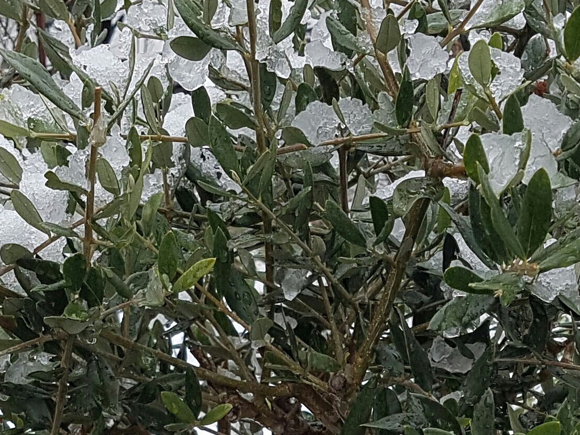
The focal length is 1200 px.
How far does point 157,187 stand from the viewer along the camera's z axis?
3.25 feet

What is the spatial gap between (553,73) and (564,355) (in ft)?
1.09

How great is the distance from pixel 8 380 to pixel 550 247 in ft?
1.51

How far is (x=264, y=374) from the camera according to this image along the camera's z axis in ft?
3.32

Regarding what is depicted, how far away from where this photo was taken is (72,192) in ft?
2.76

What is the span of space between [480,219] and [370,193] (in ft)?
0.93

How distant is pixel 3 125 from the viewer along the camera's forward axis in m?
0.87

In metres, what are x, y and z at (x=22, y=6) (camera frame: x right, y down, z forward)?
(-0.25, -0.19, 1.12)

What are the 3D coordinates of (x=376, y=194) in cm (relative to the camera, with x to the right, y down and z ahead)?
(8, -2, 109)

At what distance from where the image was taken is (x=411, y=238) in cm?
88

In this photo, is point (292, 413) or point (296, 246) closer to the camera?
point (296, 246)

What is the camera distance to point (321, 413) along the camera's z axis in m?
1.05

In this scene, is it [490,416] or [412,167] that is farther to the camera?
[412,167]

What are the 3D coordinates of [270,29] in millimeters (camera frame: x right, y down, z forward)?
(-14, -136, 876)

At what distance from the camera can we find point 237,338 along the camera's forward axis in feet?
3.55

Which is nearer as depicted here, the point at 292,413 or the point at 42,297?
the point at 42,297

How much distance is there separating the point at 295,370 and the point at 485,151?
1.03 ft

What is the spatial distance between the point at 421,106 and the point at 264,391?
0.88 ft

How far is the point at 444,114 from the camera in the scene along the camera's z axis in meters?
0.90

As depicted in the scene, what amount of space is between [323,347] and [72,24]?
0.37m

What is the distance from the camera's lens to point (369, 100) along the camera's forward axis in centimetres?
99
